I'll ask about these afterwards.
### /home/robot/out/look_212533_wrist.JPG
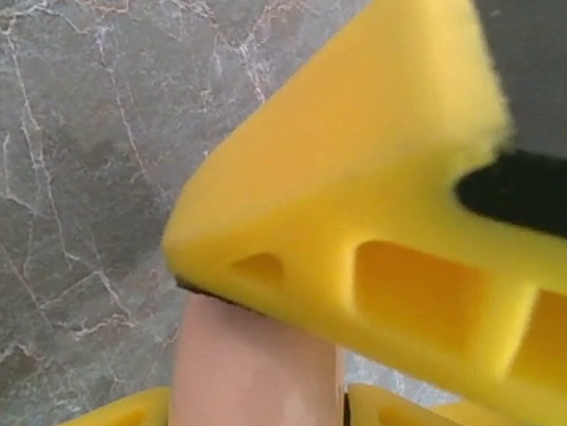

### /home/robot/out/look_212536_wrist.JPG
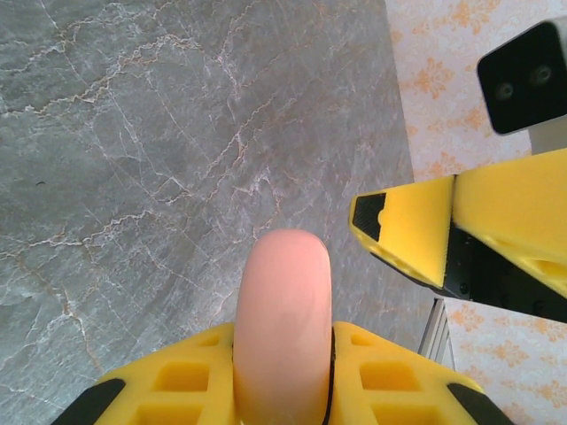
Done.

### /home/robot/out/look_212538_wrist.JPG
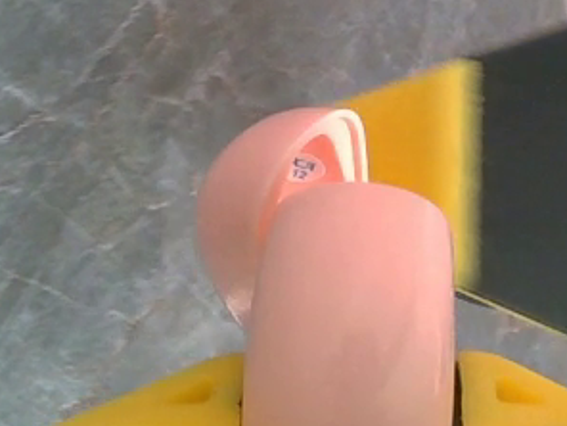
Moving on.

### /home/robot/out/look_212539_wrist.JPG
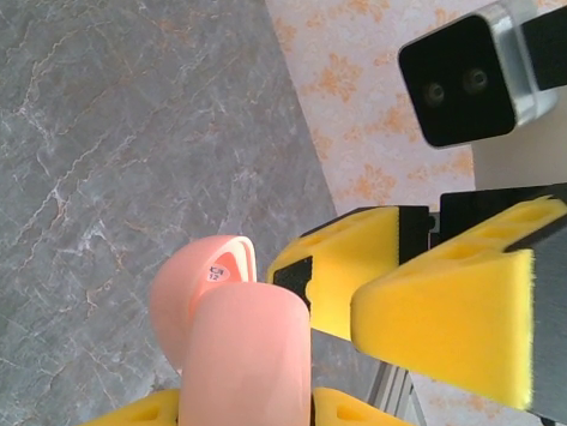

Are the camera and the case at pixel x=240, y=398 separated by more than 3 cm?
yes
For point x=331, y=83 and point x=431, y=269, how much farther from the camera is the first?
about 48.6 cm
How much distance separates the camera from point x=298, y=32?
about 58.8 cm
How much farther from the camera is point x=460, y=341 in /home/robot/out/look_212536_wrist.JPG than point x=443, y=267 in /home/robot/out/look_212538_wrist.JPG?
58.3 cm
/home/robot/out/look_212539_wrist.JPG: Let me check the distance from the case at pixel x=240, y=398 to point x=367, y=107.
about 56.1 cm
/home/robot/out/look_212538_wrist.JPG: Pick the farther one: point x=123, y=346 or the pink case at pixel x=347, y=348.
point x=123, y=346
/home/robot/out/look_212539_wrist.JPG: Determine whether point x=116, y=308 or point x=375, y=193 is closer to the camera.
point x=116, y=308
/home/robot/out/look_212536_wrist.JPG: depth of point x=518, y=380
about 62.5 cm
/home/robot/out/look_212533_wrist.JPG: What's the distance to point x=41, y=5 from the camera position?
about 11.1 cm
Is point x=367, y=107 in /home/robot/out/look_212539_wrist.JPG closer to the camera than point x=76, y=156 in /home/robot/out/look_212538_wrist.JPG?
no
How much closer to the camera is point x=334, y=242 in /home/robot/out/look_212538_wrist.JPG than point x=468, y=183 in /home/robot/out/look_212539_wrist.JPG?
51.3 cm
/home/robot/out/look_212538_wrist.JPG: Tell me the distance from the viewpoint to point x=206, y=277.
about 23.6 cm
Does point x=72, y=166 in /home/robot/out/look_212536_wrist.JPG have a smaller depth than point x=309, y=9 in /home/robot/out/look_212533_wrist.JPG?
yes
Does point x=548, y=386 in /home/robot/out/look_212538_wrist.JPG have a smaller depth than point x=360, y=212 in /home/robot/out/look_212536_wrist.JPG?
yes
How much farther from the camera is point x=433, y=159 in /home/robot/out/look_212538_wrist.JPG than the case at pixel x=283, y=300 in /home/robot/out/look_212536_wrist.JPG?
5.0 cm
